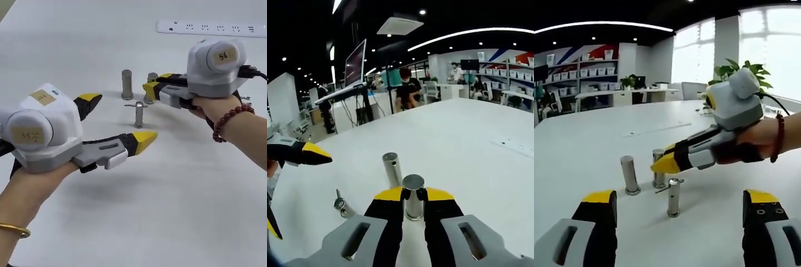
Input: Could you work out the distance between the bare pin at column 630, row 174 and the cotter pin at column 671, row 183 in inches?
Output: 3.1in
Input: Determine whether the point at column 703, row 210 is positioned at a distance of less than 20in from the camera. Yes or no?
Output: Yes
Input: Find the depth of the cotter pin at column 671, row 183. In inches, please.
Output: 6.1in.
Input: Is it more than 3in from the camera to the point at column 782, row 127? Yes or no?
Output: Yes
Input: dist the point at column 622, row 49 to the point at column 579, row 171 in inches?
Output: About 228.0in apart.
